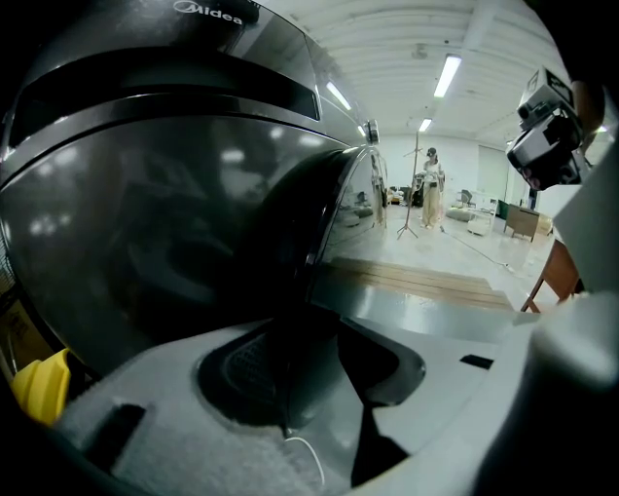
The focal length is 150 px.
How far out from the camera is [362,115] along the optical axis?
335.0 cm

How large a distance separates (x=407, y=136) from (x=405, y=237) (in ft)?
13.773

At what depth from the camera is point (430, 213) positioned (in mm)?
2307

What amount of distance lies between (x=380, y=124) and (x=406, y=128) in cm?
88.1

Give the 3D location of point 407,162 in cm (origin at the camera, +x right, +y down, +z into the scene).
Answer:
(333.7, -292.4, 404.4)

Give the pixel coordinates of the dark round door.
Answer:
(174, 223)

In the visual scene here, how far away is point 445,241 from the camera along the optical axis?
1963 millimetres

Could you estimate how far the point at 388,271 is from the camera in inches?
52.92

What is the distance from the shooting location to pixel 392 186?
15.239ft

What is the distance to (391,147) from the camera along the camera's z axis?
13.598 ft

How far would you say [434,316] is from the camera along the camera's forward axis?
0.789m

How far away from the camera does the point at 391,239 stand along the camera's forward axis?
2259mm

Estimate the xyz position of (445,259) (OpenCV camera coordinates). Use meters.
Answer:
(1.781, 0.158, 1.524)

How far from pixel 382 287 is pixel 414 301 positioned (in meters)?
0.274
